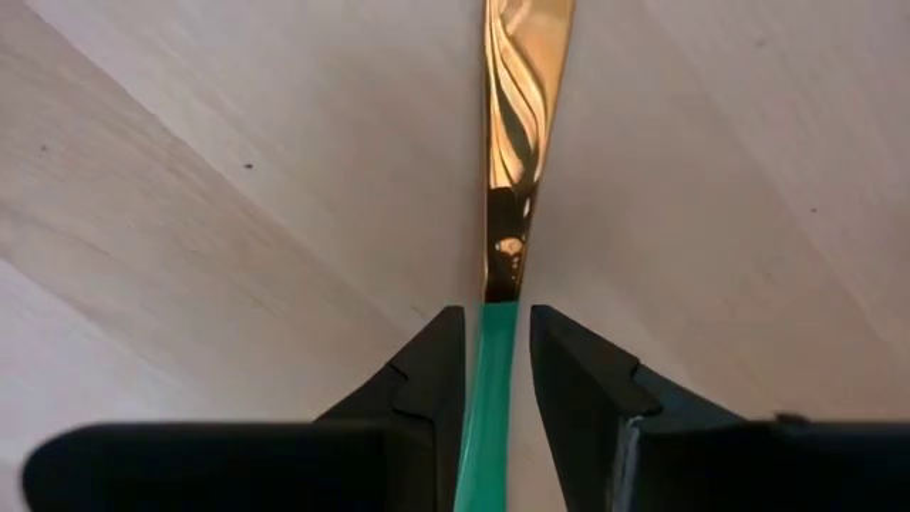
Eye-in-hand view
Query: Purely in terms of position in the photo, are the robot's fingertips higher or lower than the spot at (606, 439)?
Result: higher
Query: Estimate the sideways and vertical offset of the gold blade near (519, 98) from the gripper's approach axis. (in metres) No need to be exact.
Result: right by 0.01 m / up by 0.05 m
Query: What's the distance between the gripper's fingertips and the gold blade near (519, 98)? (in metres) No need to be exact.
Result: 0.05 m
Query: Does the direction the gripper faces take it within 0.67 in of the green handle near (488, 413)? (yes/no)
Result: no
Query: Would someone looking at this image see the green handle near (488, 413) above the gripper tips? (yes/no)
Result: no
